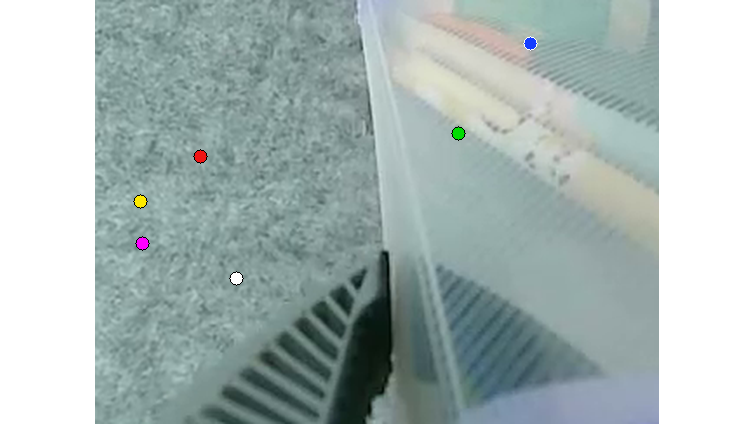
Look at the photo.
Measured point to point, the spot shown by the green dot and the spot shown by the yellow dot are 4.3 inches apart.
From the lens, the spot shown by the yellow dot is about 10.2 inches away.
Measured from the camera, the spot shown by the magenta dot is 10.2 inches away.
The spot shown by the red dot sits 10.2 inches from the camera.
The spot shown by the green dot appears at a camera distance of 8.3 inches.
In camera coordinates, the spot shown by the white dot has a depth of 10.3 inches.
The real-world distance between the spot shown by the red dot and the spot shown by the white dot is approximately 1.6 inches.
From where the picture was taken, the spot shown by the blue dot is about 9.5 inches away.
